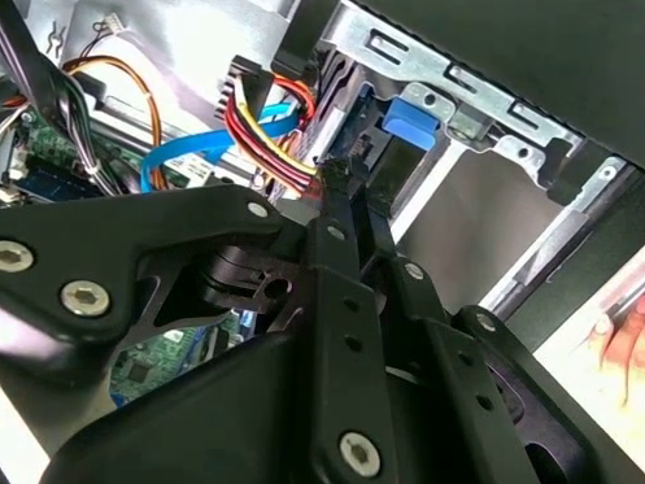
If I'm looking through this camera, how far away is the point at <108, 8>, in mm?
285 mm
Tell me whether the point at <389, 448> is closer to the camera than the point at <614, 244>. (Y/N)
Y
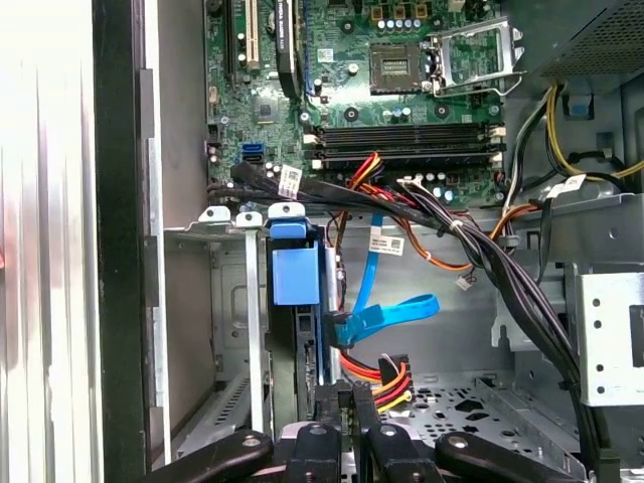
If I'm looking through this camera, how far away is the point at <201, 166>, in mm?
312 mm
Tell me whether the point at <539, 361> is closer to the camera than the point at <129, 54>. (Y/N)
N
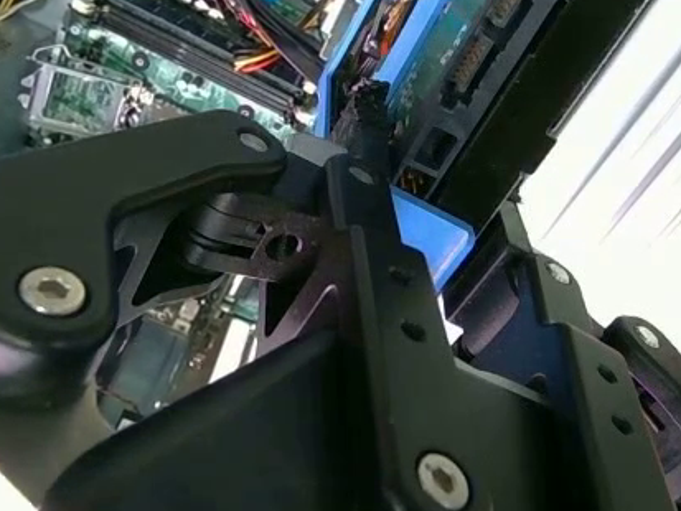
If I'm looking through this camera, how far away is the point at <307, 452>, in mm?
69 mm
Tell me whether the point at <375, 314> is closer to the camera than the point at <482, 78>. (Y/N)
Y
